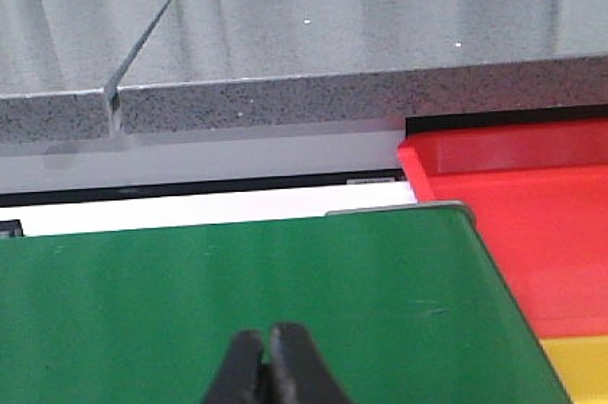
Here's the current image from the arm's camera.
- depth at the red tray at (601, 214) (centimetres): 49.5
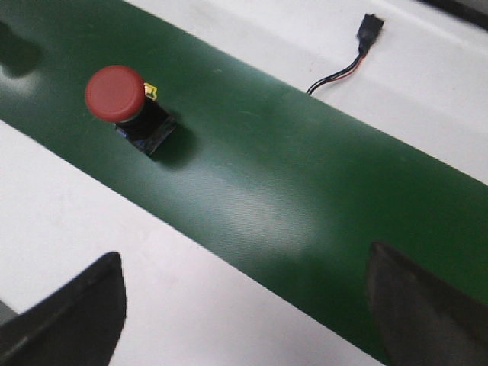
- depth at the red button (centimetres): 21.6
